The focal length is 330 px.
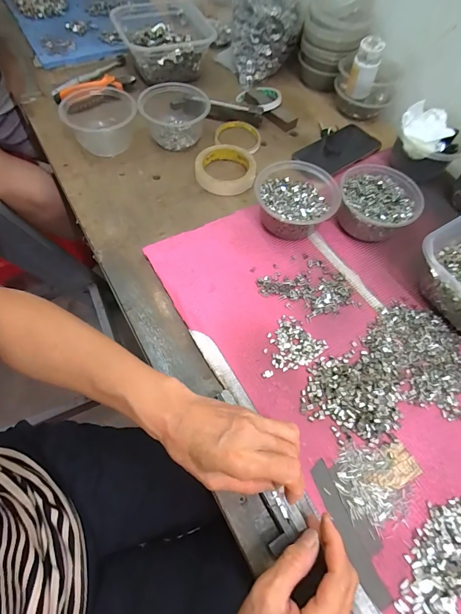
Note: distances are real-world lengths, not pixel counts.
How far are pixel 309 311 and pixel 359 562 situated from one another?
26.1 centimetres

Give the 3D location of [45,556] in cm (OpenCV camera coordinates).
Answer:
(-18.5, 24.9, 32.9)

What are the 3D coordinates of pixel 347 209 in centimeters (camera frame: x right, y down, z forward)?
(16.1, -13.4, 45.2)

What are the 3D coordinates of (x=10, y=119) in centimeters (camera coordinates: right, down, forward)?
(-54.0, -45.9, 80.9)

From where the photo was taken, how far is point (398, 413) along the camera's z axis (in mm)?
368

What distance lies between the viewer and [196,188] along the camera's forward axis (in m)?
0.537

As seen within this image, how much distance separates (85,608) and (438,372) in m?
0.482

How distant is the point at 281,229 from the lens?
454 mm

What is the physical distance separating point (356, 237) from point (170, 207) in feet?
0.932

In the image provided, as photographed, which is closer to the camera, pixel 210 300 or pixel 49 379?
pixel 49 379

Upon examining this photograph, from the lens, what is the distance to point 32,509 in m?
0.350

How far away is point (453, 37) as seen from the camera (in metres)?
0.546

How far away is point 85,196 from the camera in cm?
50.5

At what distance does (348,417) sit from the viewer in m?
0.361

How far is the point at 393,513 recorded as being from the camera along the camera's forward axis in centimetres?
32.2

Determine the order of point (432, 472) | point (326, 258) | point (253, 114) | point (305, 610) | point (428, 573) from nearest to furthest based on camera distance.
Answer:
point (305, 610) → point (428, 573) → point (432, 472) → point (326, 258) → point (253, 114)

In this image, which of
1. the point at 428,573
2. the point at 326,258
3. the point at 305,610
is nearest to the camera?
the point at 305,610

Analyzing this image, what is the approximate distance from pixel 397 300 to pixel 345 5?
0.538 m

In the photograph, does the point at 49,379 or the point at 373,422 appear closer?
the point at 49,379

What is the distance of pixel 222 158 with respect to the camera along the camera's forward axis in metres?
0.566

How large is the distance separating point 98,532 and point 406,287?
508 mm

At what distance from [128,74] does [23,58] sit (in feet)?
0.746

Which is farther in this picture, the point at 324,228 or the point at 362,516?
the point at 324,228
